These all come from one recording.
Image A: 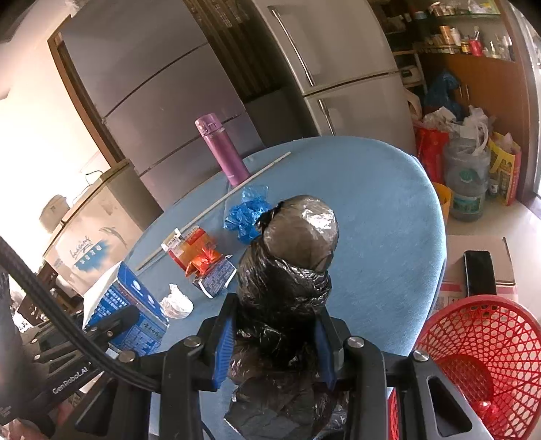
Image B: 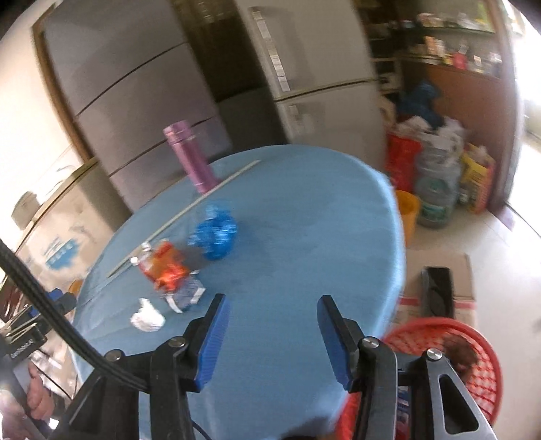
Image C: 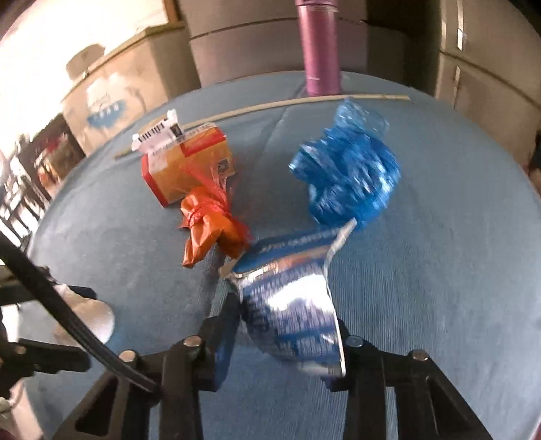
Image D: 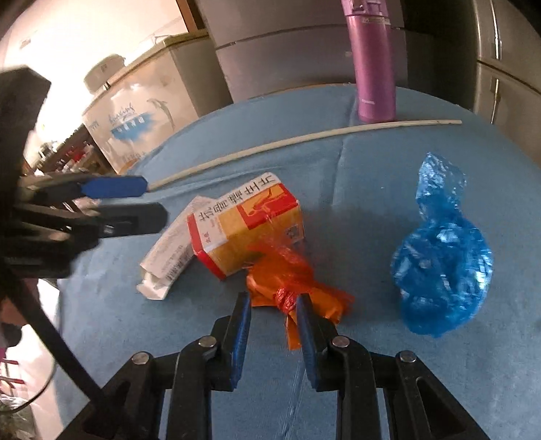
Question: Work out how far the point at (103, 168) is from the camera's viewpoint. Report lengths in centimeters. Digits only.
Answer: 240.1

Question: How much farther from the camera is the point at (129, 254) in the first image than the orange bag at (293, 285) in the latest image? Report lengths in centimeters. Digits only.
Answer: 51.5

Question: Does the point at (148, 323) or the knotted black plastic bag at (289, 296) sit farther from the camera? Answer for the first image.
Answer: point at (148, 323)

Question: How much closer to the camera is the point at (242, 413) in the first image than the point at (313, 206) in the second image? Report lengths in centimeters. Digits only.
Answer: 35.1

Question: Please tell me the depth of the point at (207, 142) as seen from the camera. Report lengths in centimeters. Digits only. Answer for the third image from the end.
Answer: 84.3

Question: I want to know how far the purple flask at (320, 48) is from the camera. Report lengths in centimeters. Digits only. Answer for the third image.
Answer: 27.3

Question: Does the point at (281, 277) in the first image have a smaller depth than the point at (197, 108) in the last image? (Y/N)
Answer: Y

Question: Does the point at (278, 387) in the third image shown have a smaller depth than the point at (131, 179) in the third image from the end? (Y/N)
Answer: Y

